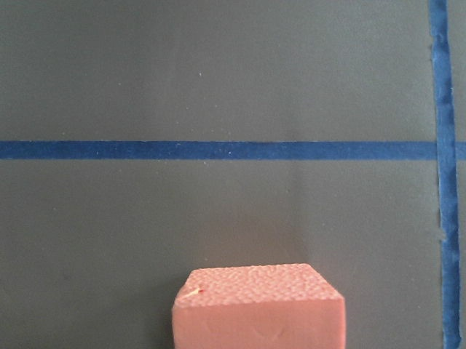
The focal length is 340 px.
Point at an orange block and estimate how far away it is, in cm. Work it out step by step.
Pixel: (259, 307)
Endpoints: (173, 306), (344, 306)
Span in pixels = 344 - 173 = 171 px
True span ≈ 6.0 cm
Distance = focal length * true span / span in pixels = 340 * 6.0 / 171 = 11.9 cm
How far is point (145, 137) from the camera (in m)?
0.18
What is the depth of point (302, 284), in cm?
13.7
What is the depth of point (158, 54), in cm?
18.4
